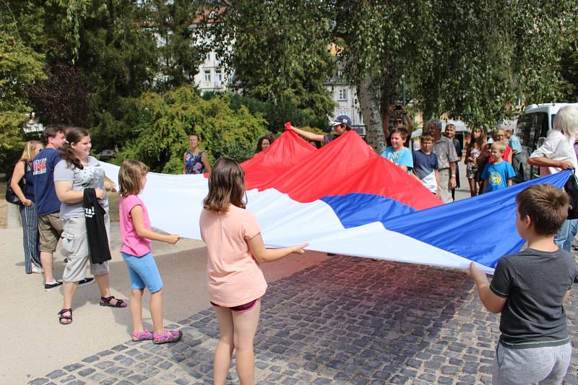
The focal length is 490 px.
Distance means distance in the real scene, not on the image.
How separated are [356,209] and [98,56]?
20.4 meters

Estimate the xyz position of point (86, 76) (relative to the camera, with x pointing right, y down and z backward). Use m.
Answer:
(-8.99, -5.13, -21.66)

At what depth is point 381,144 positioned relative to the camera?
37.2 feet

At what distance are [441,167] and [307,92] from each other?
25.8 m

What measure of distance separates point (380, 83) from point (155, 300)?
29.1ft

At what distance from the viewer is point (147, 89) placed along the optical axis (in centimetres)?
2355

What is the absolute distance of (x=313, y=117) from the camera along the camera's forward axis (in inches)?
866

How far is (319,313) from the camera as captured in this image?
4.80 meters

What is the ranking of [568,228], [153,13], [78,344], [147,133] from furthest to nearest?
[153,13]
[147,133]
[568,228]
[78,344]

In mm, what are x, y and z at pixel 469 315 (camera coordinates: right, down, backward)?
(1766, 1199, -4762)

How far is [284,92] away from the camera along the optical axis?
15359 millimetres

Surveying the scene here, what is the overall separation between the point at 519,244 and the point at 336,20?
7776 mm

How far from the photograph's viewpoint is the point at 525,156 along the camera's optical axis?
11156 millimetres

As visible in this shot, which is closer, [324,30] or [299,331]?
[299,331]

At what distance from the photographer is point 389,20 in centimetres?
862

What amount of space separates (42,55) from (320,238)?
17.0 metres

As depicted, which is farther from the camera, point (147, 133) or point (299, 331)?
point (147, 133)

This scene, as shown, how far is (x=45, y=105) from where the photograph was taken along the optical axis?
19672 mm

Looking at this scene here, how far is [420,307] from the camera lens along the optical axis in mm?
4922

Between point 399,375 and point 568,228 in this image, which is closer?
point 399,375

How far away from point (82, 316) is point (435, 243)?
11.4 ft

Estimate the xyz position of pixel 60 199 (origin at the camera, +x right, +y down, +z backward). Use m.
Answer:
(-2.13, 0.06, -4.55)

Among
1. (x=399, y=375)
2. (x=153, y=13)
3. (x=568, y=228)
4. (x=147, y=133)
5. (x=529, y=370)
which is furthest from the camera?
(x=153, y=13)
